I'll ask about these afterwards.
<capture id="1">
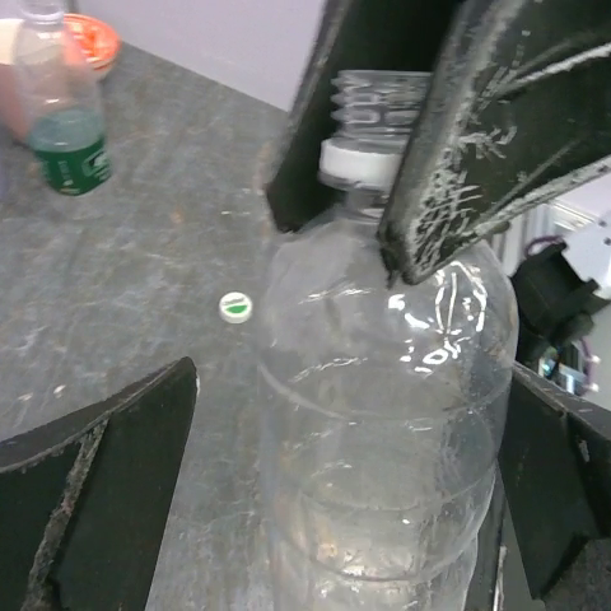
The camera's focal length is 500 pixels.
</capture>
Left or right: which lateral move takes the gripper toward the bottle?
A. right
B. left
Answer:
B.
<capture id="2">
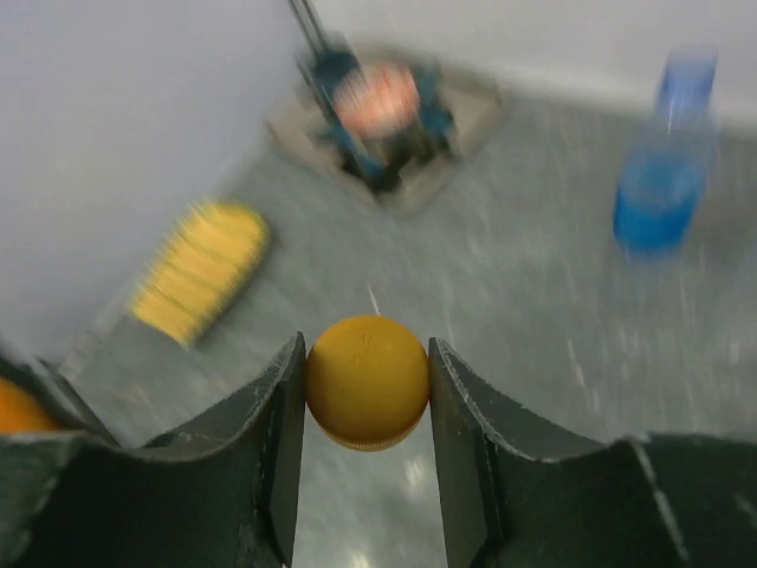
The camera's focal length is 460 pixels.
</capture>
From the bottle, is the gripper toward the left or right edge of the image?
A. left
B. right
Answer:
A.
